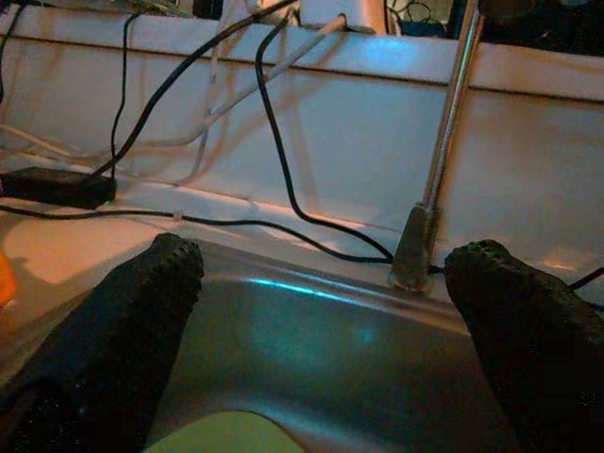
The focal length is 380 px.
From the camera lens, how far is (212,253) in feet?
1.356

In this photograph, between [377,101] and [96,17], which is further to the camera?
[96,17]

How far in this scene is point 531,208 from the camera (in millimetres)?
371

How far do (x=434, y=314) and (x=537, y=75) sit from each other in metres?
0.227

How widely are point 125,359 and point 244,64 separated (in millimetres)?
390

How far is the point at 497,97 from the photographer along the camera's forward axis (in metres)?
0.344

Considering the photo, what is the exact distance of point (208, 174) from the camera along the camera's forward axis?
0.475 m

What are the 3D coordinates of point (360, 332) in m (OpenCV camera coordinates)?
(0.055, 0.105, 0.359)

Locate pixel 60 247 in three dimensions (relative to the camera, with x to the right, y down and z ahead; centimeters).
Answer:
(-25.2, 2.7, 38.9)

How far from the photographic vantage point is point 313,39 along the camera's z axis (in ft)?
1.106

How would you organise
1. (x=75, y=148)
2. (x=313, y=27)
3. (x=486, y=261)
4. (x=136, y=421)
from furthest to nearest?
(x=75, y=148), (x=313, y=27), (x=486, y=261), (x=136, y=421)

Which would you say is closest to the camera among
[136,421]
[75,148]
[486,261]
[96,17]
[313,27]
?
[136,421]

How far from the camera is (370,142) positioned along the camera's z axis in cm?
39.1

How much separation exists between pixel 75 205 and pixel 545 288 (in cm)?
53.8

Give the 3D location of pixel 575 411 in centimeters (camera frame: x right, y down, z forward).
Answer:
(4.5, 3.1, 6.2)

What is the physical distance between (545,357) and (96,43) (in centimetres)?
54.1

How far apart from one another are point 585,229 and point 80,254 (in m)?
0.500

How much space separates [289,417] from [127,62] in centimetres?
44.5

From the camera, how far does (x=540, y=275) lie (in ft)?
0.255

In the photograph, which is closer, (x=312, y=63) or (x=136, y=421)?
(x=136, y=421)

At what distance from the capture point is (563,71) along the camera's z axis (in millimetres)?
318

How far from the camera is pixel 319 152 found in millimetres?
413

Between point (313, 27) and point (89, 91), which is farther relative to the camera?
point (89, 91)
